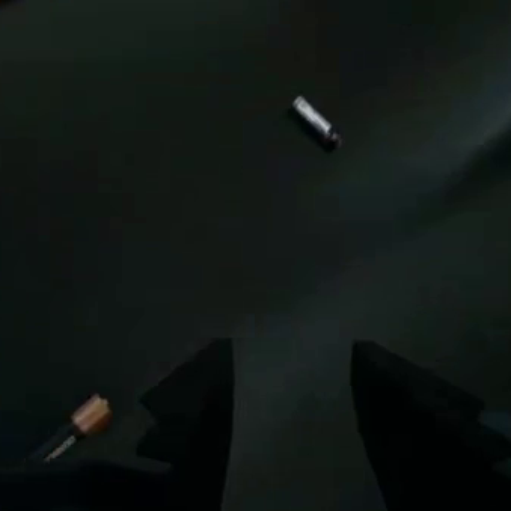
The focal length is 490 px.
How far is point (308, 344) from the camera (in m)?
0.310
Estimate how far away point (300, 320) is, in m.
0.313
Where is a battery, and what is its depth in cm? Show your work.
Location: (314, 119)
Edges: (296, 98), (338, 147)
Size in the image = √((338 - 296)² + (147 - 98)²) = 65 px
Real size ≈ 4.6 cm
Distance from the camera = focal length × real size / size in the image = 490 × 4.6 / 65 = 34.7 cm
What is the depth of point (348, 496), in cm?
29.4
